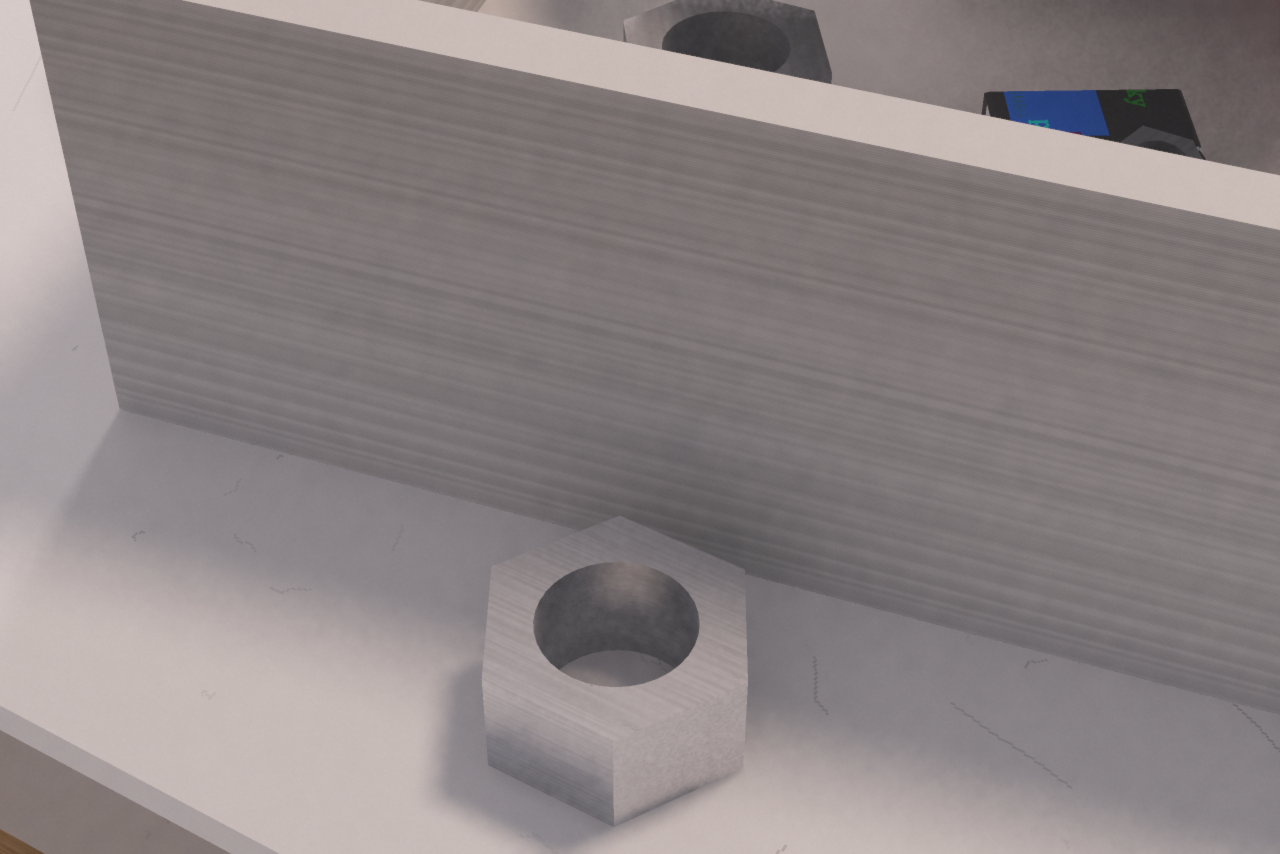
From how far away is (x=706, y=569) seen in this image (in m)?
0.277

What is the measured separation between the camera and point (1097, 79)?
1.248 ft

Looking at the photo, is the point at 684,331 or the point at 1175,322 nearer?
the point at 1175,322

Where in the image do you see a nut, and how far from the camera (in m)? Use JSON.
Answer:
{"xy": [616, 729], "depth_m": 0.258}

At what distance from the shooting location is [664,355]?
0.277 metres

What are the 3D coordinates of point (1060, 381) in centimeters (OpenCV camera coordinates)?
(5.0, -0.5, 25.8)

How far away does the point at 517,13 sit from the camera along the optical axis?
395 mm

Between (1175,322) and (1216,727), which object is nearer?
(1175,322)

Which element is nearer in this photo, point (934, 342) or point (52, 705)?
point (934, 342)

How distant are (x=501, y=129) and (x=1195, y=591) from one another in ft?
0.338

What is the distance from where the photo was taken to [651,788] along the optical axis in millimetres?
267

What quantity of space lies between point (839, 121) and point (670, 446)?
0.189ft

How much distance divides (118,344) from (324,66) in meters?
0.068

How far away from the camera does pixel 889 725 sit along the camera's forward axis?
28.0cm

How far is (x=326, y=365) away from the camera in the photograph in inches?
11.84

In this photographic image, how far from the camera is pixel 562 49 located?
0.848ft

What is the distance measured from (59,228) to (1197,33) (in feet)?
0.658

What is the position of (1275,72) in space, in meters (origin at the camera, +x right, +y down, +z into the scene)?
(0.111, -0.062, 0.382)
